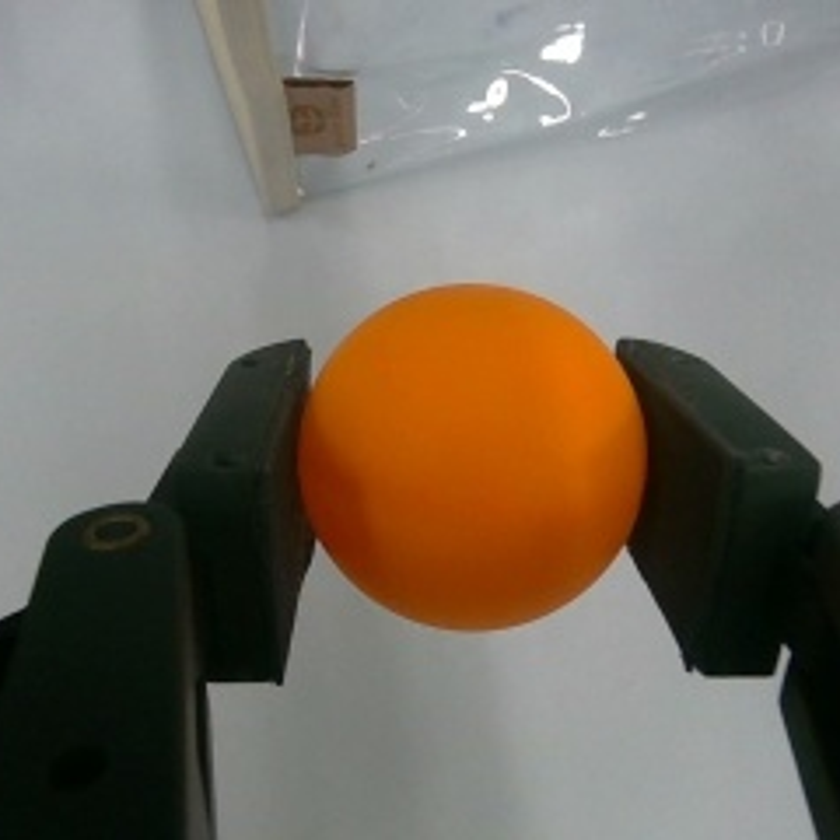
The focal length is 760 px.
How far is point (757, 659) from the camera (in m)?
0.08
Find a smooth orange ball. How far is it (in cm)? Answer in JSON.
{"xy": [474, 435], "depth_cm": 8.8}
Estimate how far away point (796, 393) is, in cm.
22.2
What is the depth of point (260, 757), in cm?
22.8
